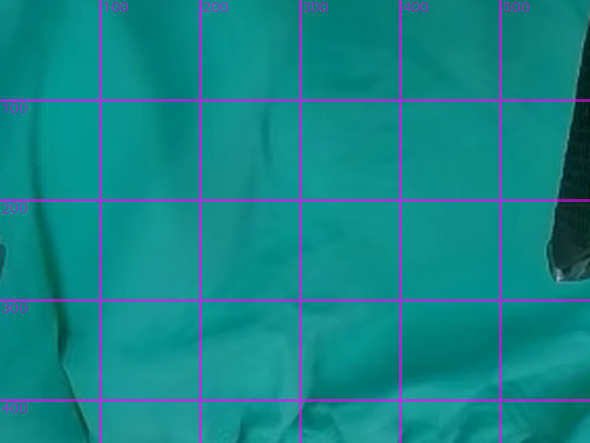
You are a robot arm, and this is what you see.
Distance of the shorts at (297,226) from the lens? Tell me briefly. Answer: That's 21.1cm.
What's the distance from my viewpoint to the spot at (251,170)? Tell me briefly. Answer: Looks like 20.0cm.
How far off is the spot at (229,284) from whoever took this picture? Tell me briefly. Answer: Approximately 21.1cm.
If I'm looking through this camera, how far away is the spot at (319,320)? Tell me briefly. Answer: About 22.0cm.
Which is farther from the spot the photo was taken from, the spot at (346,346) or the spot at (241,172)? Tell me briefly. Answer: The farther one is the spot at (346,346).
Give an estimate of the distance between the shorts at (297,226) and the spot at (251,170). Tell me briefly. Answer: Roughly 2.1cm.
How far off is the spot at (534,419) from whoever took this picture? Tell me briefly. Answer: I'd say 24.3cm.
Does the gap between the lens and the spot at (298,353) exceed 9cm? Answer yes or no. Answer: Yes
